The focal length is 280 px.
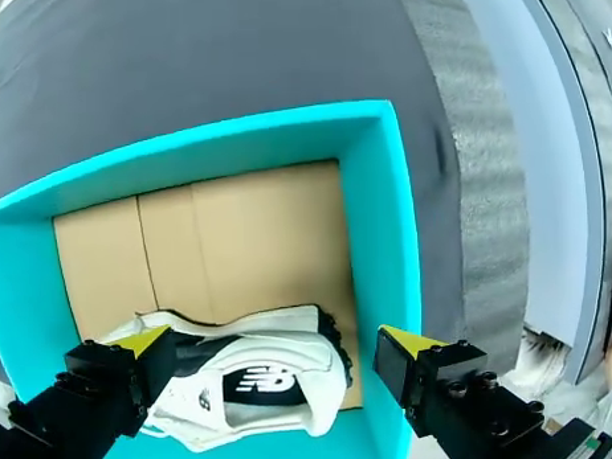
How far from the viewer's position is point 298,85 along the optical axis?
0.856 feet

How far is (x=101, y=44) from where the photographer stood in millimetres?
240

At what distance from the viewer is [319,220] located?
0.872 ft

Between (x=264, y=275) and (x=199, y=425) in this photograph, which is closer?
(x=199, y=425)

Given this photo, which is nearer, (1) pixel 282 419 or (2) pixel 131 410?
(2) pixel 131 410

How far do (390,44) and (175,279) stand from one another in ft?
1.166

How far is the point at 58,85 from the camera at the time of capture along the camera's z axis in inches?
9.41

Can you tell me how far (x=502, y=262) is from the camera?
11.44 inches

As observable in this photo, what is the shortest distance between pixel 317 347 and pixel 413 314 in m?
0.095

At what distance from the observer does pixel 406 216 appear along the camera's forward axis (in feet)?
0.438

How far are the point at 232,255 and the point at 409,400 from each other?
0.217m

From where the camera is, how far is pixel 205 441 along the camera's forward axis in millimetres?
171

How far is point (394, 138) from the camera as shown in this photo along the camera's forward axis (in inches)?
5.12

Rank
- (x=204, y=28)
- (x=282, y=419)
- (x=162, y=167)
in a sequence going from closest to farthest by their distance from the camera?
(x=162, y=167) < (x=282, y=419) < (x=204, y=28)

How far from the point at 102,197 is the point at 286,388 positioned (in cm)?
25.2

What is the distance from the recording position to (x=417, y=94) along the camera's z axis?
0.877ft

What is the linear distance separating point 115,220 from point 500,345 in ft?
1.695

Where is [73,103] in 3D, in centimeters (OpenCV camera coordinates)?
(-30.0, -16.7, 24.4)

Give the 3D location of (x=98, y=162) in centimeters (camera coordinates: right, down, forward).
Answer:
(-11.4, -3.8, 12.1)

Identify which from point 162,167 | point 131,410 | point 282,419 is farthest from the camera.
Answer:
point 282,419

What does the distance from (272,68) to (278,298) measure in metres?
0.238

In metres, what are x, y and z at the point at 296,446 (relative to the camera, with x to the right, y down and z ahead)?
(-0.004, 0.229, 0.230)
